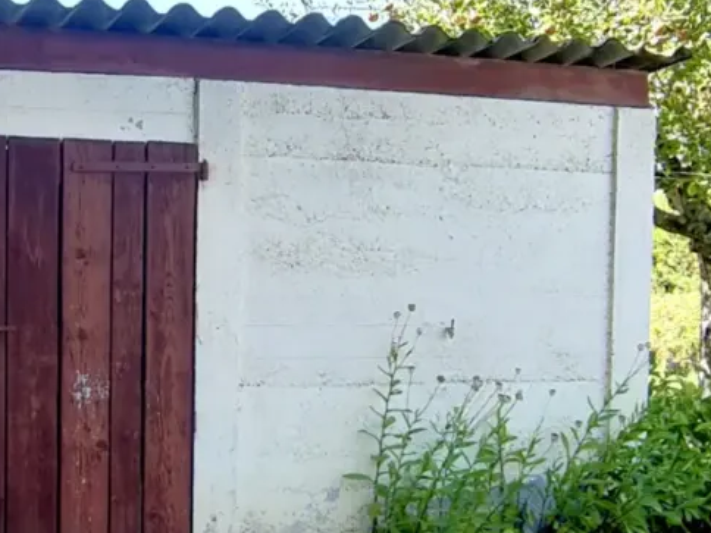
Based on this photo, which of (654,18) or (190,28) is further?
(654,18)

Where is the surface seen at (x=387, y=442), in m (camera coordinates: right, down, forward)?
(0.15, 0.92, 5.37)

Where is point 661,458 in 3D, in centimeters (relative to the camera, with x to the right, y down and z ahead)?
(172, 112, 624)

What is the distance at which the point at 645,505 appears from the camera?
5.87m

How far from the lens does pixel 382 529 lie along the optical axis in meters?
5.21

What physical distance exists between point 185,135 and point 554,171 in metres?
2.13

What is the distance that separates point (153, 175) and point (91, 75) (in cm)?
54

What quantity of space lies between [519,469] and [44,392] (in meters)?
2.63

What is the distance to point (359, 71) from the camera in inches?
209

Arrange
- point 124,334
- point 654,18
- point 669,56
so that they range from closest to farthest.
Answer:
point 124,334, point 669,56, point 654,18

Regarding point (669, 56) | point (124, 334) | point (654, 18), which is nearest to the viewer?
point (124, 334)

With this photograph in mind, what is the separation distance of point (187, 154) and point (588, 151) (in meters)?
2.36

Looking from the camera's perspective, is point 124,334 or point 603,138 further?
point 603,138

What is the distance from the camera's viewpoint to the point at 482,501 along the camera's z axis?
537cm

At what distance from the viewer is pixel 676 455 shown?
20.9ft

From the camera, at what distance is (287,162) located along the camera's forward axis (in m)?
5.14

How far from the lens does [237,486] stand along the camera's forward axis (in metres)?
4.94

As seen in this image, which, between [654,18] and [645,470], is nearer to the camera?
[645,470]

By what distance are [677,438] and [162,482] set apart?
3.23 metres

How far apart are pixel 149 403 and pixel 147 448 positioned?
216 millimetres

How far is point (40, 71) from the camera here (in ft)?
14.9

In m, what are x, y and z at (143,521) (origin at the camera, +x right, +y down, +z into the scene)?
(-1.00, 1.21, 4.70)

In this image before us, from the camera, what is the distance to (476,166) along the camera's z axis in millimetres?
5662
